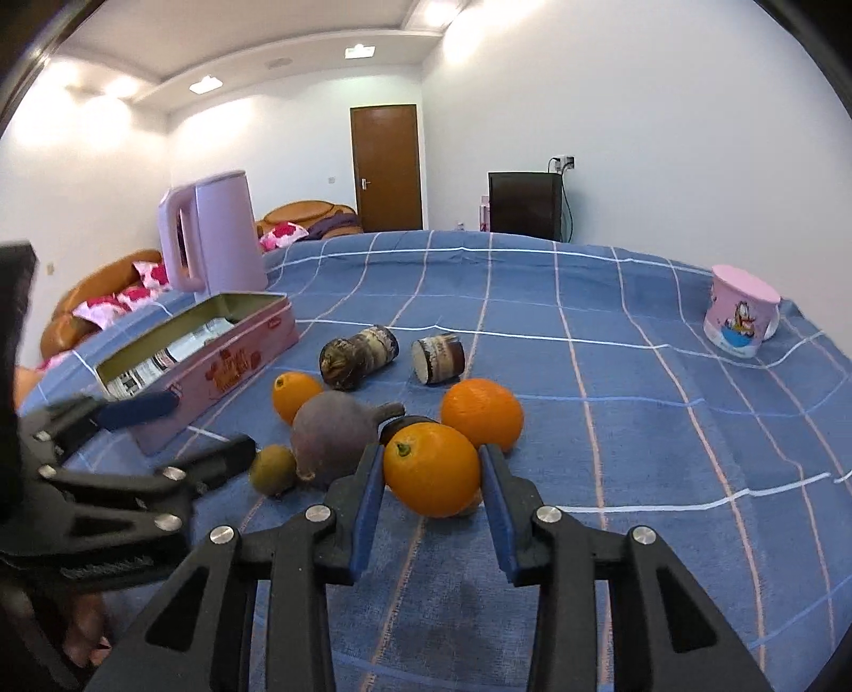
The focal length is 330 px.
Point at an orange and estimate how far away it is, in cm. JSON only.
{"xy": [430, 462], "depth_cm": 10.3}
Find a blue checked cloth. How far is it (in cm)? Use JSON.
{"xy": [646, 426], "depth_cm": 18.1}
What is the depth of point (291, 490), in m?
0.16
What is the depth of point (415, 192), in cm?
402.3
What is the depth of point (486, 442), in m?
0.16
